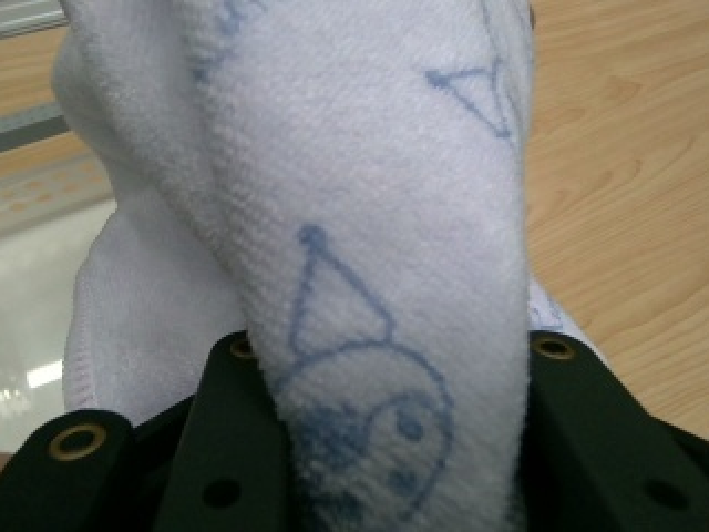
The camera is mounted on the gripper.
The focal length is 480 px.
**Question:** From point (60, 36), how far is point (559, 264) in inches?
**Answer:** 15.5 inches

**Question:** From point (306, 91), how far is point (444, 508) in inches?
**Answer:** 2.3 inches

**Question:** From point (663, 442), how far is point (632, 331) in inches?
**Answer:** 13.7 inches

**Question:** How far from the camera would you say point (559, 264) is in inches?
**Answer:** 14.4 inches

**Question:** What's the z-distance of point (60, 36) from the camera in inches?
**Answer:** 12.7 inches

**Question:** Between point (632, 331) and point (306, 91), what's closest to the camera?
**Answer:** point (306, 91)

**Question:** From where this photo was taken, how far away is point (444, 508) in inches?
**Answer:** 2.5 inches

